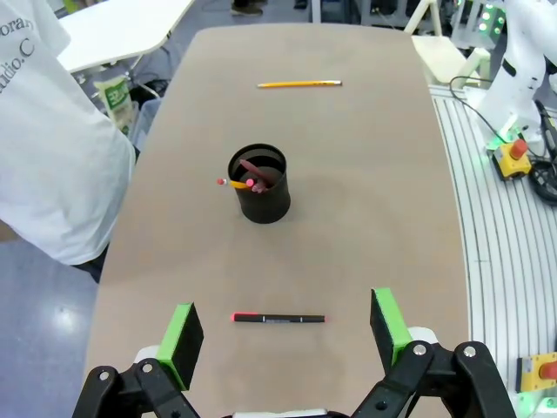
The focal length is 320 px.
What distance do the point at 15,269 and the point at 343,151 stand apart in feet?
7.137

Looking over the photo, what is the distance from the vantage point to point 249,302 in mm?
450

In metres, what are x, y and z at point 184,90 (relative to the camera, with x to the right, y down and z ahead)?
(-0.221, -0.291, 0.669)

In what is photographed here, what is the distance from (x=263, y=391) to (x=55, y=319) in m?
1.631

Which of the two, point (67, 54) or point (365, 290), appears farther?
point (67, 54)

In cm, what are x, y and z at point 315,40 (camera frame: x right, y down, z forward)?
(8.8, -44.7, 71.7)

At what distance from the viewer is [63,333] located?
135.1cm

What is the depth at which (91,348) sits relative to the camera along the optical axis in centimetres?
42.8

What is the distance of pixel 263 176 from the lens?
43.8cm

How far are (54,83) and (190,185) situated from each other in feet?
1.109

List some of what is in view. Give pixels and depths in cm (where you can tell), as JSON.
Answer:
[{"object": "orange-yellow pencil", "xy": [300, 84], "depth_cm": 63.8}, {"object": "black mesh pen holder", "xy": [259, 183]}, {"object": "emergency-stop box", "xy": [513, 157], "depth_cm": 60.4}]

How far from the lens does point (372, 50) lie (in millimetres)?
685

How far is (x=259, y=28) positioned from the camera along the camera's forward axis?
760 mm

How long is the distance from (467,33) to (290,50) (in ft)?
7.710

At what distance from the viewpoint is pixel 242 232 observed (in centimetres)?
50.0

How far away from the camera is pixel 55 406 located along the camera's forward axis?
117.0 cm

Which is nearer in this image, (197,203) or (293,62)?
(197,203)
